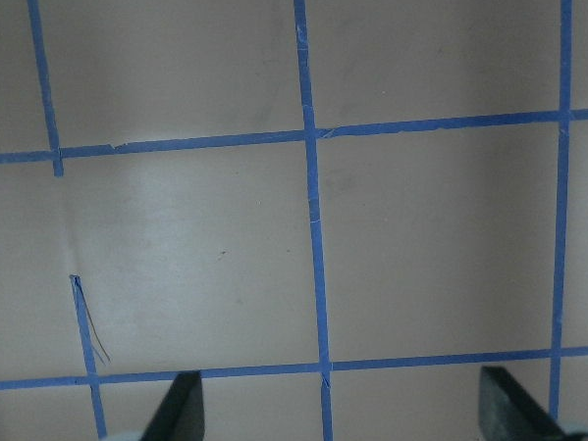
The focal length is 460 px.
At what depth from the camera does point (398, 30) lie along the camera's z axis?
1.350 ft

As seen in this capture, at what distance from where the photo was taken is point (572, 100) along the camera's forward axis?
418 mm

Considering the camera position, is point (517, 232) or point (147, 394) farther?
point (147, 394)

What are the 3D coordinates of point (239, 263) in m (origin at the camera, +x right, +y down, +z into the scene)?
(-0.055, 0.043, 0.462)

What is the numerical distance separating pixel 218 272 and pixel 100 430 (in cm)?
22.8

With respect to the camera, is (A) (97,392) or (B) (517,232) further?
(A) (97,392)

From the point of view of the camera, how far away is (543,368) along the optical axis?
47.3cm

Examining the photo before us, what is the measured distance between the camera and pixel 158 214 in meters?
0.46

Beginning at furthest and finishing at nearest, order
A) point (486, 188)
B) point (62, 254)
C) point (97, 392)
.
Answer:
point (97, 392), point (62, 254), point (486, 188)

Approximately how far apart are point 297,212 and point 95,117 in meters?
0.21

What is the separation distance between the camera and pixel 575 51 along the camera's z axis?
0.41m

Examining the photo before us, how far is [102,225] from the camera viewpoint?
1.507 feet

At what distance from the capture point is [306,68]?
42.1 centimetres

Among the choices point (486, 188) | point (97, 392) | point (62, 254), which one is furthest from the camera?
point (97, 392)

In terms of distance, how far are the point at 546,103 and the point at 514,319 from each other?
217 mm

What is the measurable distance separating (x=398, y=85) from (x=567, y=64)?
0.514 feet

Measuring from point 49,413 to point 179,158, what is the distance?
319mm

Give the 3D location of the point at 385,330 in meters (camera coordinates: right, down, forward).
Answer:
(0.094, 0.114, 0.471)

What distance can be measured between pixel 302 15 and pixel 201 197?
195 millimetres

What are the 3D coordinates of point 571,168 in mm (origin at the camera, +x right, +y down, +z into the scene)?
(266, -50, 430)

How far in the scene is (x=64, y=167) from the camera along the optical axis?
1.471 feet

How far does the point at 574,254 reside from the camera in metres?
0.45
